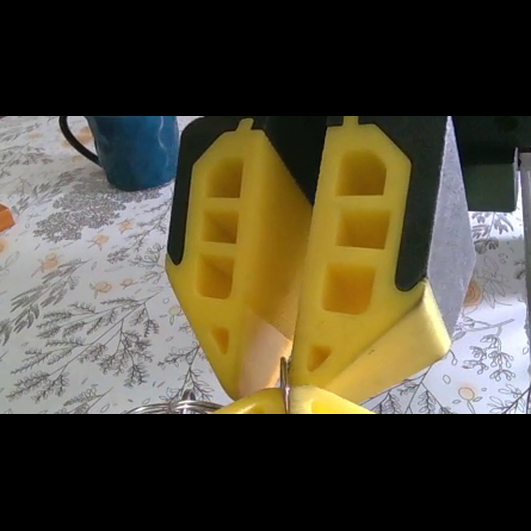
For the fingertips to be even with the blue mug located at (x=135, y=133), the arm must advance 14.8 inches.
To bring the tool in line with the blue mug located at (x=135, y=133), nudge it left.
